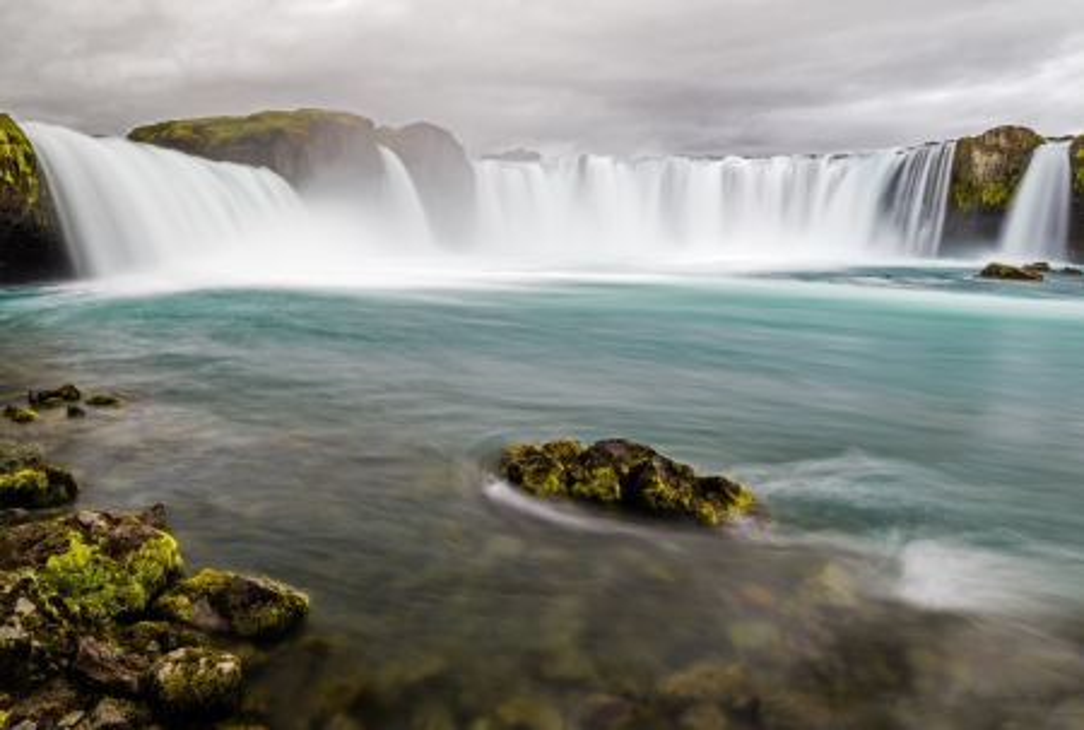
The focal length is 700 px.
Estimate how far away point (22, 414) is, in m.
8.125
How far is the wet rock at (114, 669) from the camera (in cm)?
341.4
